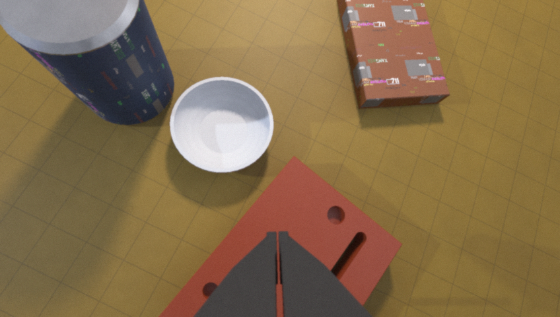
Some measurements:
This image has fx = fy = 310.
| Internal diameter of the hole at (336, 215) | 1.4 cm |
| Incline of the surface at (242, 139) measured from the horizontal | 1 deg |
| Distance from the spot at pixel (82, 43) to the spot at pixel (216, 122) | 12.4 cm |
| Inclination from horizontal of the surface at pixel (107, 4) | 0 deg |
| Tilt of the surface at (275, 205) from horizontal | 0 deg |
